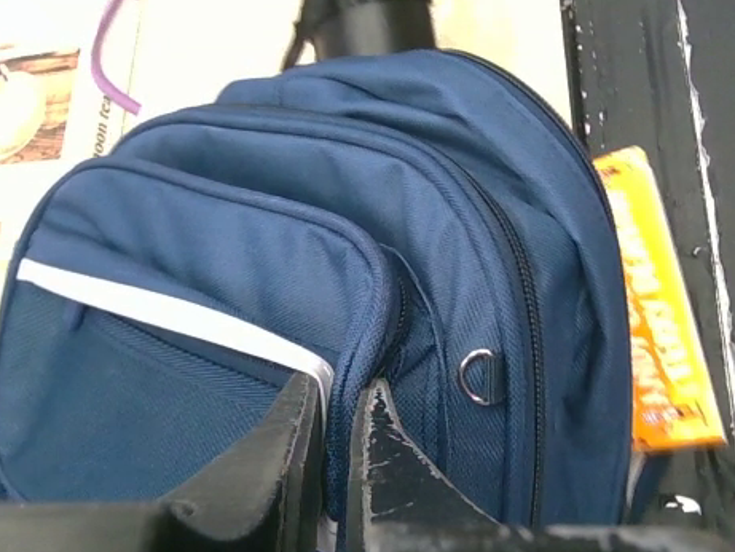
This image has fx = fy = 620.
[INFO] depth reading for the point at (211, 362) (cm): 18.4
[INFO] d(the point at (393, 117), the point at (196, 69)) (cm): 34.8
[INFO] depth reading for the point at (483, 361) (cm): 14.7
